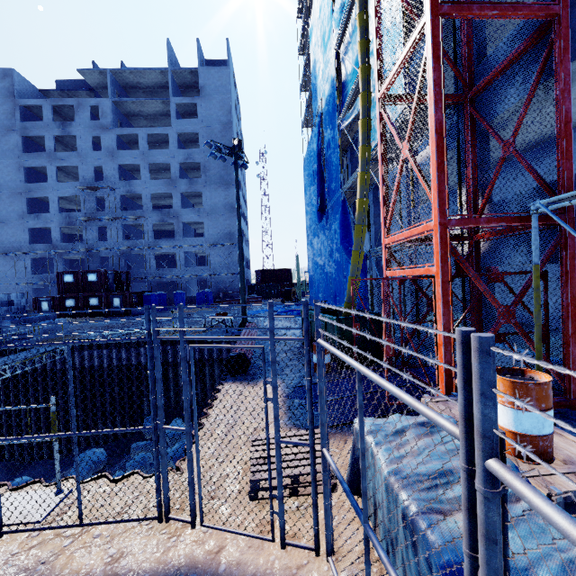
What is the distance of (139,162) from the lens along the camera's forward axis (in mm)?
38812

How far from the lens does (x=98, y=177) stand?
41.7 meters

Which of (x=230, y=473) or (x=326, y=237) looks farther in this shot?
(x=326, y=237)

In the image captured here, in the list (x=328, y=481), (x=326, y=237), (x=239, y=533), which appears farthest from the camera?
(x=326, y=237)

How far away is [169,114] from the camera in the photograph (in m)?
42.4

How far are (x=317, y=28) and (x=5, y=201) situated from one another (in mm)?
43382

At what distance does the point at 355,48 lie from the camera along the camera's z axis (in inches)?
561

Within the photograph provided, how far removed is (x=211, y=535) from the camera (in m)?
3.41

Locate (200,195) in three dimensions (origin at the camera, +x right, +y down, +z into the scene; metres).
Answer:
(-13.02, -13.68, 42.72)

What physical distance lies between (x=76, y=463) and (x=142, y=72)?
1990 inches

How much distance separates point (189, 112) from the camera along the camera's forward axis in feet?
138

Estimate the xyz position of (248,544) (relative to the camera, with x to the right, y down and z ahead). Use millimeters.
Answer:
(-444, 2903, 3266)

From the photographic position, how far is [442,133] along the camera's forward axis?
5445 millimetres

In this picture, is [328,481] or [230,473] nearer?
[328,481]

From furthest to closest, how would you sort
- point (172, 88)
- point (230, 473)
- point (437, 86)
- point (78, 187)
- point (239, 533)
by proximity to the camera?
point (172, 88) → point (78, 187) → point (437, 86) → point (230, 473) → point (239, 533)

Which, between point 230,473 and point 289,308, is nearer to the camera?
point 230,473

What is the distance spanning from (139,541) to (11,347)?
108 inches

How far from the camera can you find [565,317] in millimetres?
5703

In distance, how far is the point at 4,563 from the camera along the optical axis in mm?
3166

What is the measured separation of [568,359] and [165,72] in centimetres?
5082

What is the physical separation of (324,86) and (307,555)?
2339 cm

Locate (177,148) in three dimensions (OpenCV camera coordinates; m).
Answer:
(-14.95, -18.86, 39.06)

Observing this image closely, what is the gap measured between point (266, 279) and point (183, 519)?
46.3 meters
